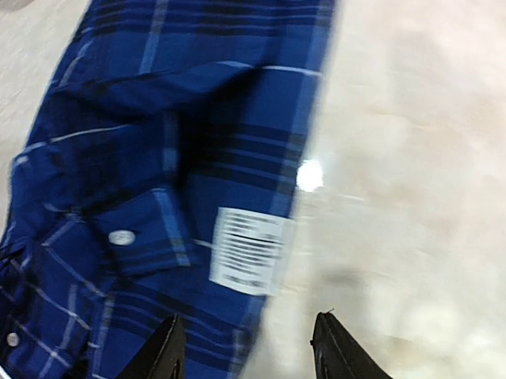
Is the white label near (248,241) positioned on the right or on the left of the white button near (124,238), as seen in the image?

right

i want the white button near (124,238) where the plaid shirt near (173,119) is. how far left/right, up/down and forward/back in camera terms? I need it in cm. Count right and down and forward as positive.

(3.4, -7.3, -0.6)

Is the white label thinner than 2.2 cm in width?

Nope

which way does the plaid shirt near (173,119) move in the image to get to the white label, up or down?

down

